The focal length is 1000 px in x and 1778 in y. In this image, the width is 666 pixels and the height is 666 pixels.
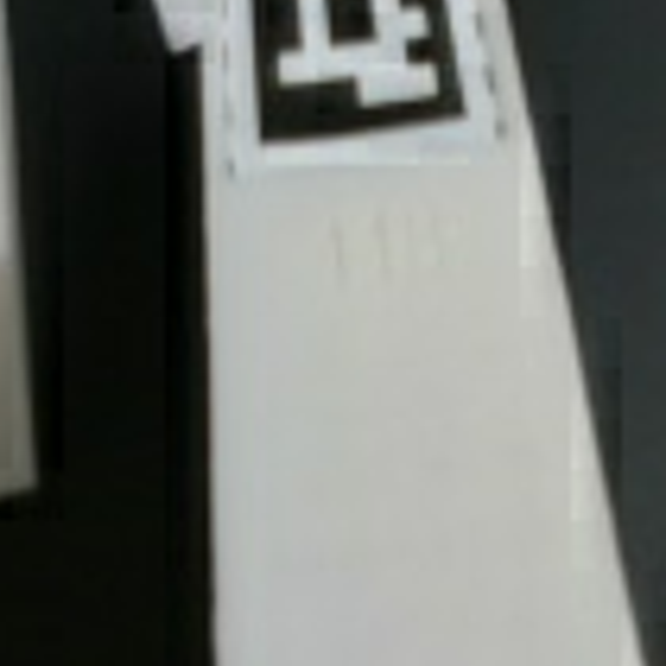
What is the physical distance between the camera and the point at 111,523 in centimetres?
15.1

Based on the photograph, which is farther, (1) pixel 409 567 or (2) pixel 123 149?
(2) pixel 123 149

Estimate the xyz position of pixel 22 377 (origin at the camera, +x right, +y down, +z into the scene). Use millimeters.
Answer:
(-43, 3, 141)

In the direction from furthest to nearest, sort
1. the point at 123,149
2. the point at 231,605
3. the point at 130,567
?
the point at 123,149 → the point at 130,567 → the point at 231,605

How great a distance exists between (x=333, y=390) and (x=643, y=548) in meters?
0.091

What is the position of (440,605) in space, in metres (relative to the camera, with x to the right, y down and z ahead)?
(0.008, 0.012, 0.078)

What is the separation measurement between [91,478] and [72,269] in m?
0.023

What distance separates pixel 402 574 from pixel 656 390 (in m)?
0.104

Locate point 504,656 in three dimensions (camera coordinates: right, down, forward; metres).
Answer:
(0.013, 0.014, 0.076)

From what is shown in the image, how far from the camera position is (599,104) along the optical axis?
0.629 ft

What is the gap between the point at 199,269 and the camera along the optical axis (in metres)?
0.170

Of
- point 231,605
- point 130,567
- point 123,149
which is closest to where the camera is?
point 231,605

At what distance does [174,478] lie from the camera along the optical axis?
155 millimetres

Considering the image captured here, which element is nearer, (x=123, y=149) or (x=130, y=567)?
(x=130, y=567)

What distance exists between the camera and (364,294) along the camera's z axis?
8.8 centimetres

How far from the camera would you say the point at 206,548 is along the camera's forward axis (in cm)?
15.1

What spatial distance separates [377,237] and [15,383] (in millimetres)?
69

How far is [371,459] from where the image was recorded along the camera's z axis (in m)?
0.082

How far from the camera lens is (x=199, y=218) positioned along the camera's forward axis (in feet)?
0.568

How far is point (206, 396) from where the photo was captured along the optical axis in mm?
161

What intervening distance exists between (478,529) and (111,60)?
0.398ft

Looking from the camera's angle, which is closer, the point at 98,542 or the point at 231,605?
the point at 231,605
